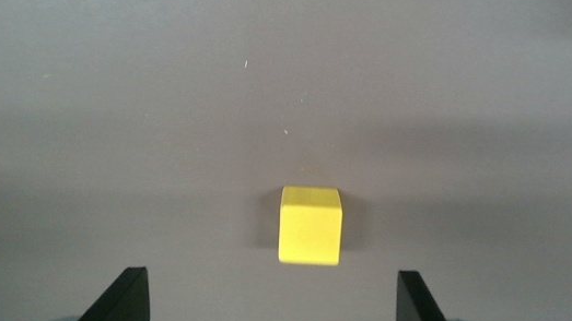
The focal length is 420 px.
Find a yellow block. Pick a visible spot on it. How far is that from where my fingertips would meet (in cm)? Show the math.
Where the fingertips would meet: pixel (276, 281), depth ≈ 16.4 cm
Yellow block: pixel (310, 210), depth ≈ 33.2 cm
Ahead = object depth − fingertip depth = 33.2 − 16.4 = 16.8 cm
Right of the fingertips ≈ 1.5 cm
Down from the fingertips ≈ 0.5 cm
Distance = √(ahead² + right² + down²) = √(16.8² + 1.5² + 0.5²) = 16.9 cm
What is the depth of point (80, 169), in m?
0.375
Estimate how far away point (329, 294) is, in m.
0.397
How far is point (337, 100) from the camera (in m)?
0.362
